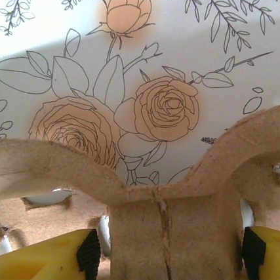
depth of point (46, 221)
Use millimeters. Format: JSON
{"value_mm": 117}
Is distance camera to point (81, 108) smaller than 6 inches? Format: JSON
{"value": true}
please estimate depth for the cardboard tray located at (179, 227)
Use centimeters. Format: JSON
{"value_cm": 7.8}
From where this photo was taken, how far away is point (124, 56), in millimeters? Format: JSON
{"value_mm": 101}
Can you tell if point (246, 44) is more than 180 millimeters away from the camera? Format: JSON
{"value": false}
